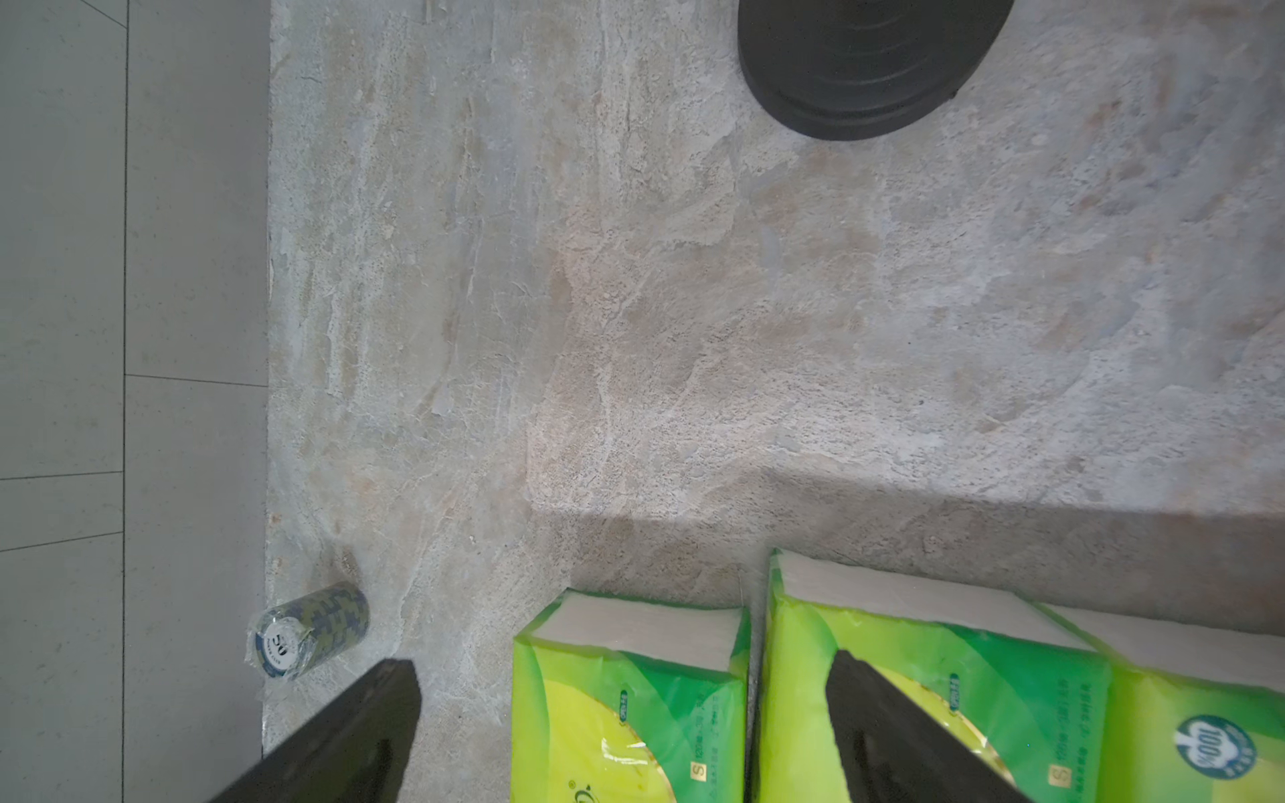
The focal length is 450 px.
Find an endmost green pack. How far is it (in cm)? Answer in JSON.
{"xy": [631, 673], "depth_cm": 17.0}
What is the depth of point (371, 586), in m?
0.283
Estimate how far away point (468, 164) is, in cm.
26.3
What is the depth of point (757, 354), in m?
0.218
